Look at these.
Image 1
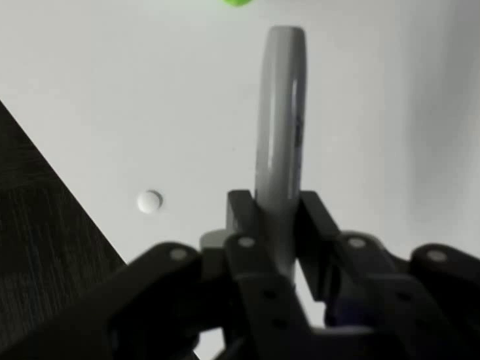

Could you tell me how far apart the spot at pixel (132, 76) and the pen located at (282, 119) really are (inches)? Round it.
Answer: 5 inches
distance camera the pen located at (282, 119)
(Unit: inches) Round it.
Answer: 6 inches
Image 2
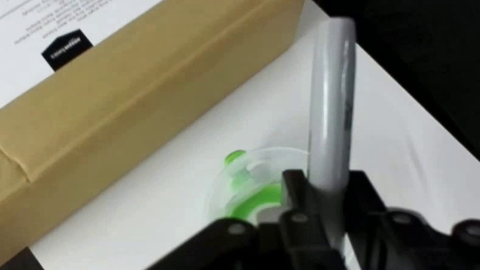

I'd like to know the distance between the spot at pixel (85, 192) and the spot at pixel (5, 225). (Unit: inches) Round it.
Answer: 2 inches
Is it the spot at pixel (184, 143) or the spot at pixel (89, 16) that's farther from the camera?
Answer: the spot at pixel (184, 143)
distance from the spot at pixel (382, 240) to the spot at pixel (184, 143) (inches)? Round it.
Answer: 9 inches
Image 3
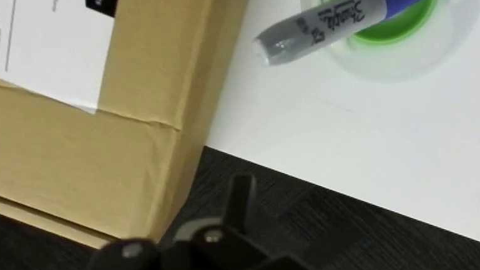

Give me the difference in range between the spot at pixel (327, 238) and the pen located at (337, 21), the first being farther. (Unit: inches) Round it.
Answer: 32 inches
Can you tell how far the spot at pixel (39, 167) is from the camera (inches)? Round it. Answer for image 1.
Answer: 34 inches
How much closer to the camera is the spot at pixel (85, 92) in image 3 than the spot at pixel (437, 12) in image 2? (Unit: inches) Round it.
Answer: 34 inches
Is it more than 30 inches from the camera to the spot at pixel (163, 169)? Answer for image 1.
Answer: nope
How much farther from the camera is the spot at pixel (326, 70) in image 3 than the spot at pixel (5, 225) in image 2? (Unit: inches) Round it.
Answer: 2 inches
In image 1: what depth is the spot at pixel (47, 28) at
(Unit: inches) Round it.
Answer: 10 inches
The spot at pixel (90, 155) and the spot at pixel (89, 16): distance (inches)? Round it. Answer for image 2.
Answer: 3 inches
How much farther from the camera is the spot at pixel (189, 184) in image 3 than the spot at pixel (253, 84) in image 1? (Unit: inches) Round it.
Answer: 3 inches
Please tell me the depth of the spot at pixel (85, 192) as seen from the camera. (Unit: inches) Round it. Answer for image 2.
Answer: 12 inches
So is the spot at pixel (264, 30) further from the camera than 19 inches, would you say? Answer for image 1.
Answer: nope
